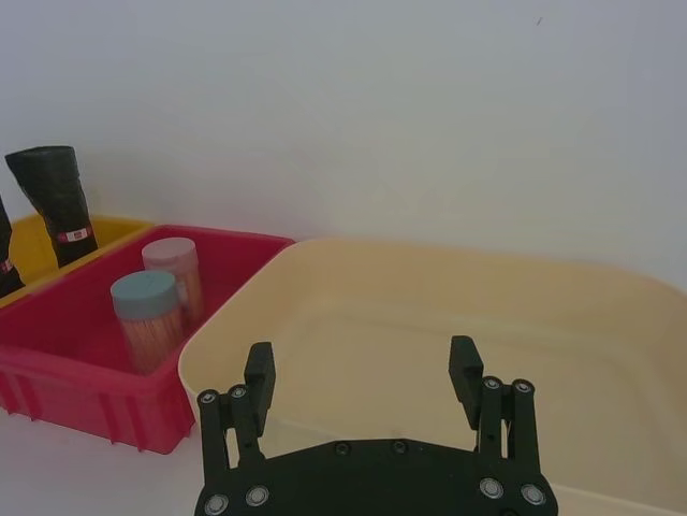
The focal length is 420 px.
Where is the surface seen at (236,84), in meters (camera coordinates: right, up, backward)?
(-0.107, 0.171, -0.413)

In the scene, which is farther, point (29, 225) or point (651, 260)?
point (29, 225)

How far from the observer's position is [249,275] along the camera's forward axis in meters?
0.482

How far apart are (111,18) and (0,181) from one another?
28.5 centimetres

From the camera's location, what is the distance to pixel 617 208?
35.3cm

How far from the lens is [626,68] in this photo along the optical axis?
1.043ft

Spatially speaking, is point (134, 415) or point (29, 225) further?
point (29, 225)

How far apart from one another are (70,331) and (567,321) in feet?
1.486

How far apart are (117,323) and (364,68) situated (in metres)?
0.346

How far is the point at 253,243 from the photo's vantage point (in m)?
0.465

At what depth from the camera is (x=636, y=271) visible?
36.7 centimetres

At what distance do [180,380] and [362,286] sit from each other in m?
0.232

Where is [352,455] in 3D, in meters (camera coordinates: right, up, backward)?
(0.002, -0.051, -0.109)

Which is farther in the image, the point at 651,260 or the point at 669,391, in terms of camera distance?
the point at 651,260

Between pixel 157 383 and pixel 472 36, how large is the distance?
0.346 m

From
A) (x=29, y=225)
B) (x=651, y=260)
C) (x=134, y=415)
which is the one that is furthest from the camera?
(x=29, y=225)

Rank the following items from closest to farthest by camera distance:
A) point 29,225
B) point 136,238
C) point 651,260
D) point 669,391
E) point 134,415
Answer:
point 134,415 < point 669,391 < point 651,260 < point 136,238 < point 29,225

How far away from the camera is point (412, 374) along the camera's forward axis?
1.183ft

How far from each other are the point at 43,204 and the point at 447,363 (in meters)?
0.426

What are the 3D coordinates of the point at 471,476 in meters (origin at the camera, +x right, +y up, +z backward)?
(0.031, -0.053, -0.102)

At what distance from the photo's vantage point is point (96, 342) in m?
0.399

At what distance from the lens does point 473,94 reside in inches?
14.02

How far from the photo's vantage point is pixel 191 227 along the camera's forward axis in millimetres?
492
